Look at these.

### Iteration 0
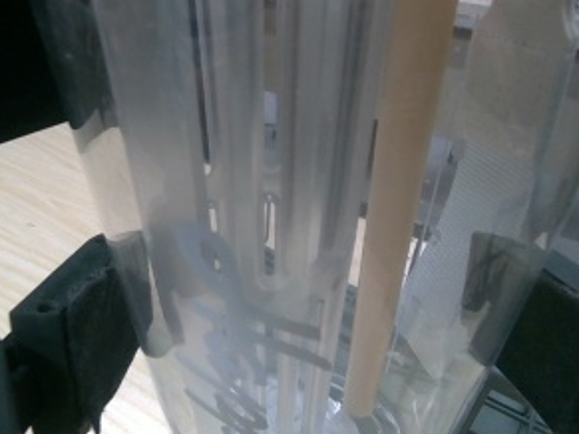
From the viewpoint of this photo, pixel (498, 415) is 24 cm away.
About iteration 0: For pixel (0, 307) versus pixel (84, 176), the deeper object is pixel (84, 176).

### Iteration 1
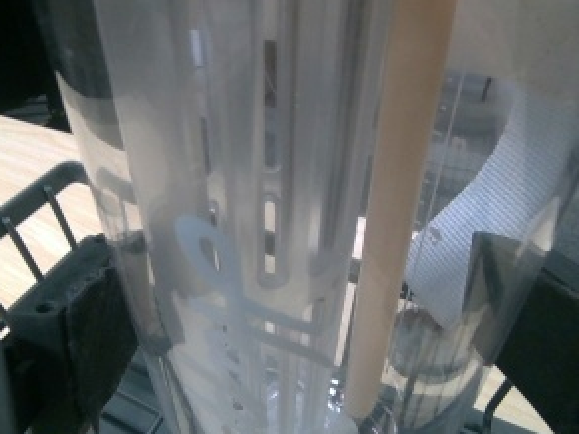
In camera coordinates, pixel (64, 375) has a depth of 6 cm.
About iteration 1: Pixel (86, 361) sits 7 cm from the camera.
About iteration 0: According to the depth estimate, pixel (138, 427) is 24 cm from the camera.
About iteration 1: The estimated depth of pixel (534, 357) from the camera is 8 cm.
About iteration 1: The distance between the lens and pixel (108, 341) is 8 cm.
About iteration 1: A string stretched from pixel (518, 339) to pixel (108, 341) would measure 8 cm.
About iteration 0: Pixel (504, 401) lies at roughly 24 cm from the camera.
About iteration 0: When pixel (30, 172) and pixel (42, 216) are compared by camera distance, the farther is pixel (30, 172).
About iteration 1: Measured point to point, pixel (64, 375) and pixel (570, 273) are 9 cm apart.
